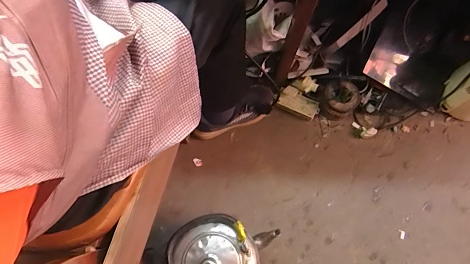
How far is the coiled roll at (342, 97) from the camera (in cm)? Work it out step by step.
Edge pixels: (319, 100), (360, 100)
Actual span ~ 13.8 cm
Apparent span = 360 - 319 = 41 px
Focal length ~ 320 px
Distance from the camera = focal length * actual span / apparent span = 320 * 13.8 / 41 = 107.7 cm
